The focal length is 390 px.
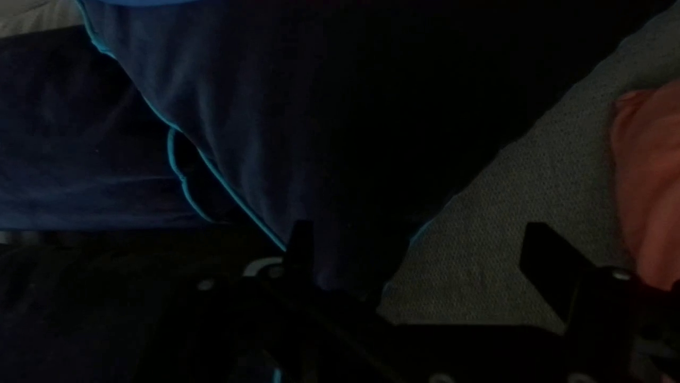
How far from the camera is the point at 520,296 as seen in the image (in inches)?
11.39

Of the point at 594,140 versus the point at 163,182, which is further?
the point at 594,140

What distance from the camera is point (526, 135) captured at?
0.975ft

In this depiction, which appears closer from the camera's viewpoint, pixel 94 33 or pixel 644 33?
pixel 94 33

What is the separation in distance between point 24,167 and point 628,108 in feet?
1.360

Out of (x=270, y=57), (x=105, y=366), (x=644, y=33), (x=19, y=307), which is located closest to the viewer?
(x=270, y=57)

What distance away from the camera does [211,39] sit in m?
0.187

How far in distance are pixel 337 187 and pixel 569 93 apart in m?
0.206

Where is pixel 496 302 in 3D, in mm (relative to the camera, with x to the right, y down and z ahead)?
(117, 83, 294)

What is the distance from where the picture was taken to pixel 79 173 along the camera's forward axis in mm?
261

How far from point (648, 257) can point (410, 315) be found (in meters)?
0.163

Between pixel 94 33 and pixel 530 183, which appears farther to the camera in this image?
pixel 530 183

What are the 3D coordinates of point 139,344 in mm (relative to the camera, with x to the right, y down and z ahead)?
(-116, 87, 224)

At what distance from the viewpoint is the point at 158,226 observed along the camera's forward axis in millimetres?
292

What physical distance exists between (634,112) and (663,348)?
0.204 metres

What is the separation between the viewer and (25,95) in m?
0.269

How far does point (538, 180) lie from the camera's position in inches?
11.47

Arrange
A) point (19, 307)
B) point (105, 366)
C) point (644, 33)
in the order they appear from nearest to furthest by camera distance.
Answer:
point (105, 366) < point (19, 307) < point (644, 33)

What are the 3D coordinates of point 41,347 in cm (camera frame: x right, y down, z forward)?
(-18.1, 9.3, 23.4)

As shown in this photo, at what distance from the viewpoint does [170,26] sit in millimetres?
192

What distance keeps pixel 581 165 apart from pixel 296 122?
0.218 m

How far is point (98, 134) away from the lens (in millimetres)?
257

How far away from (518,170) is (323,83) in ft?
0.610
